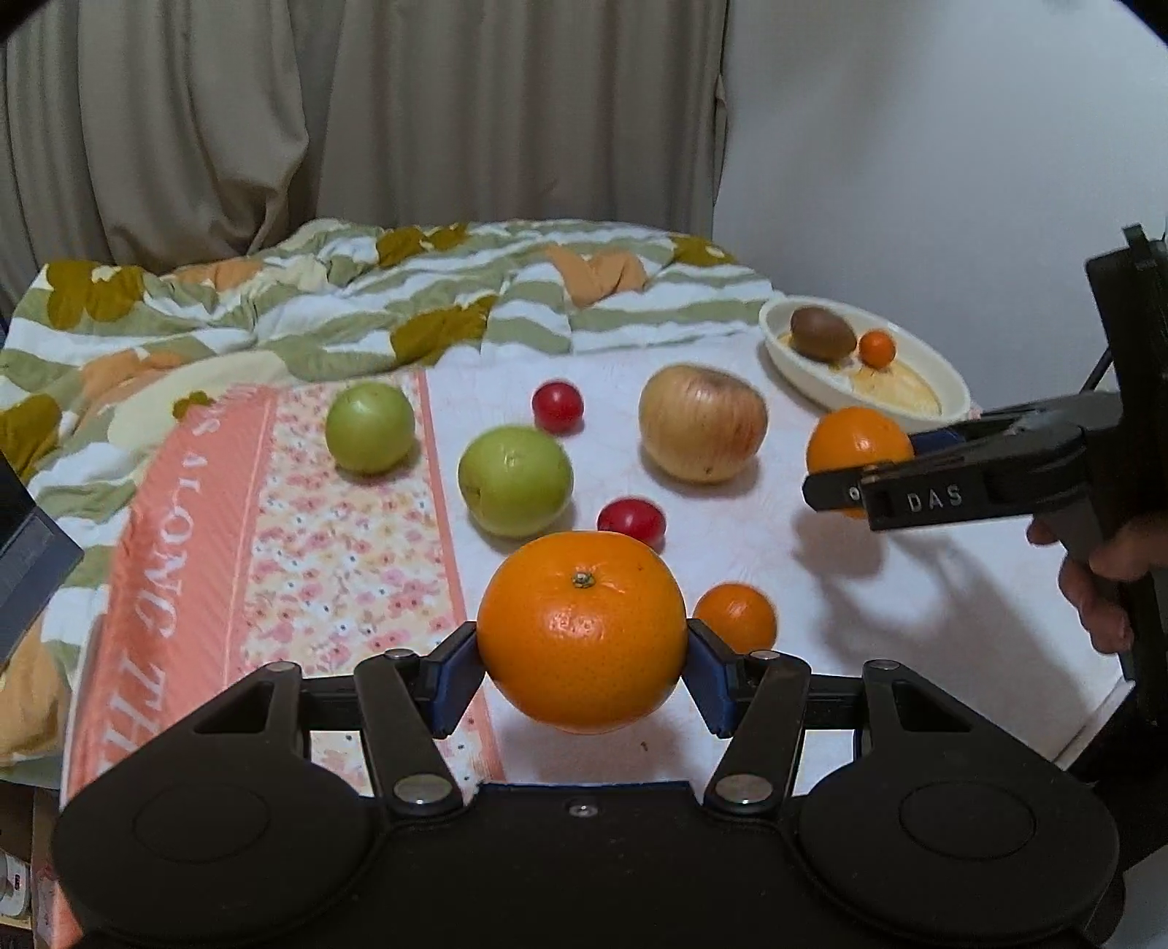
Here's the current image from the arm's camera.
The real-world width of the larger orange at [582, 617] is close to 5.2cm.
Weighing the green fruit at [512, 472] against the larger orange at [582, 617] for camera distance, the nearer is the larger orange.
